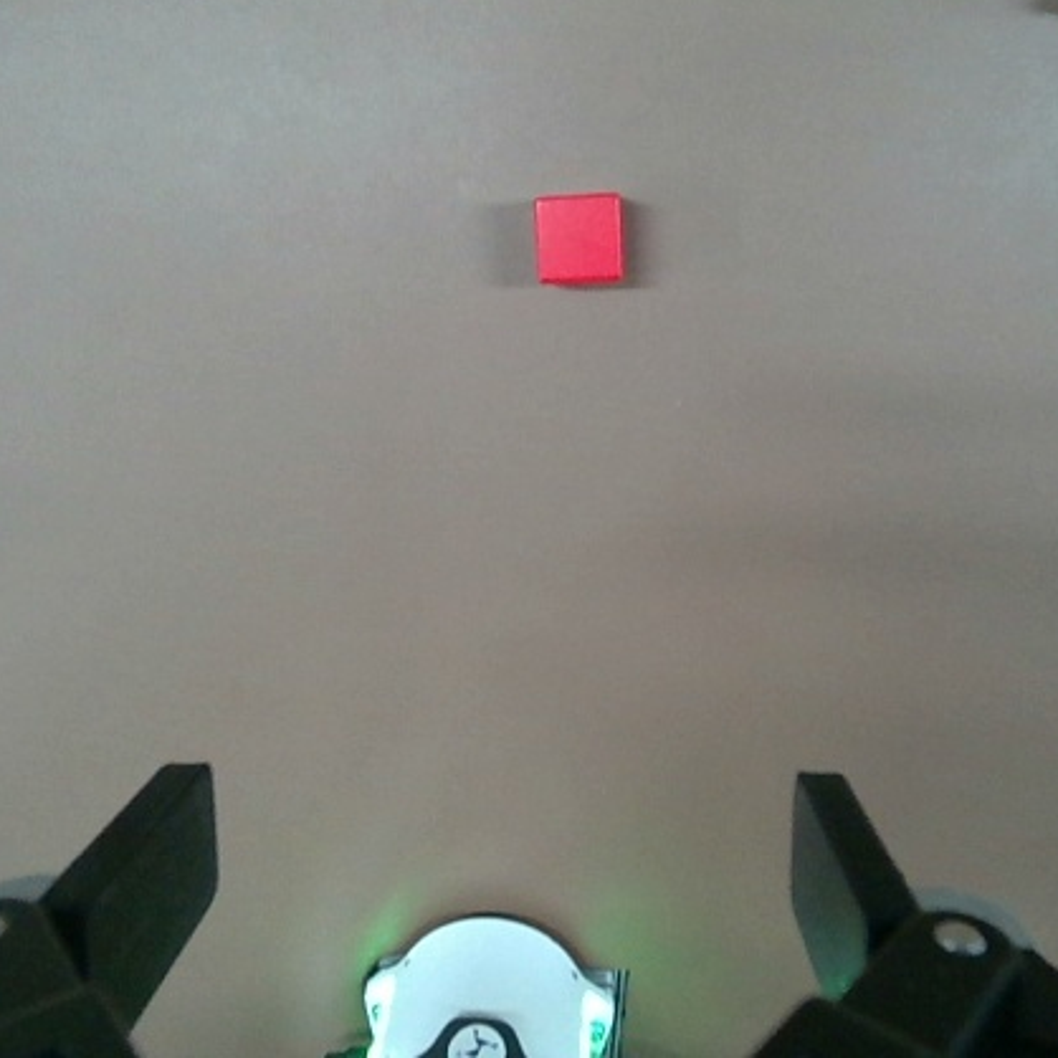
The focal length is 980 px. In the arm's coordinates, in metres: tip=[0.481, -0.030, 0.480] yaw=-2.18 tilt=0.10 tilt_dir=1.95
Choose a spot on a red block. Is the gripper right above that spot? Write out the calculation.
Red block: pixel (578, 224)
Going straight down, the gripper lands at: (592, 430)
Offset right in the image ~ -0.004 m
Offset up in the image ~ 0.128 m
Image right, in the arm's axes = (cos(yaw), sin(yaw)) = (cos(-2.18), sin(-2.18)) = (-0.572, -0.820)
Image up, in the arm's axes = (-sin(yaw), cos(yaw)) = (0.820, -0.572)
Move = offset right * image right + offset up * image up = -0.004 * (-0.572, -0.820) + 0.128 * (0.820, -0.572) = (0.107, -0.070) m
Goal = tip + move = (0.481, -0.030) + (0.107, -0.070) = (0.588, -0.100) m
Length of the move = sqrt(0.107**2 + (-0.070)**2) = 0.128 m
Lined up (within 0.02 m)? 0.128 >= 0.02, so no
